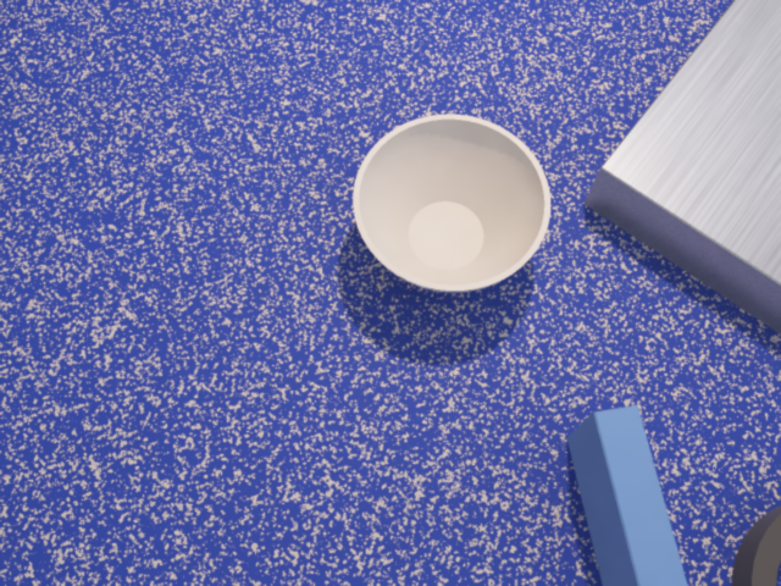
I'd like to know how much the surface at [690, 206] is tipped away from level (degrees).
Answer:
Roughly 0°
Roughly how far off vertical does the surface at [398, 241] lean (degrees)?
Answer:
Roughly 39°
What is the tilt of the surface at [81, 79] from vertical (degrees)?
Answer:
Roughly 90°
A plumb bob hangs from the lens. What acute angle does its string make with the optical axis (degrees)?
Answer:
Roughly 21°
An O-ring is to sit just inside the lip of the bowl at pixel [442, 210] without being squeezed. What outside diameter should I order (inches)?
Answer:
Roughly 4 inches
